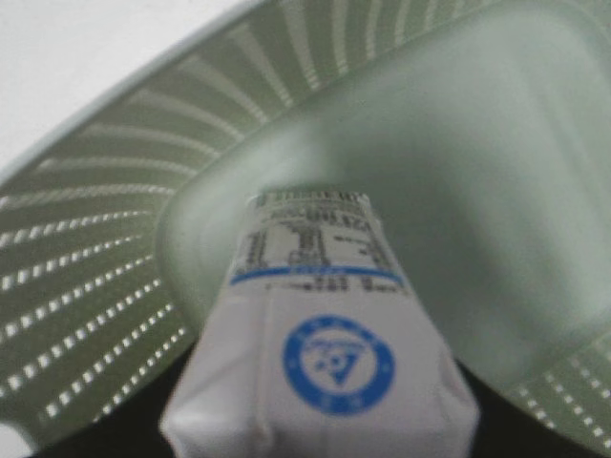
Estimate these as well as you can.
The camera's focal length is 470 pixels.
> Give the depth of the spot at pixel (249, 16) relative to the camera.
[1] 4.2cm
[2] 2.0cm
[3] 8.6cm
[3]
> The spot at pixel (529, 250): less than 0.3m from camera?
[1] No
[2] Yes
[2]
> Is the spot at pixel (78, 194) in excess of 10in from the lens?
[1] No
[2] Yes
[1]
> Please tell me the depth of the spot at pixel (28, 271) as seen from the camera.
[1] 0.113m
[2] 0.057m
[1]
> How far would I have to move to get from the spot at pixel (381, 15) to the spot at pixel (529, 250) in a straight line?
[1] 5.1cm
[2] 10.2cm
[2]
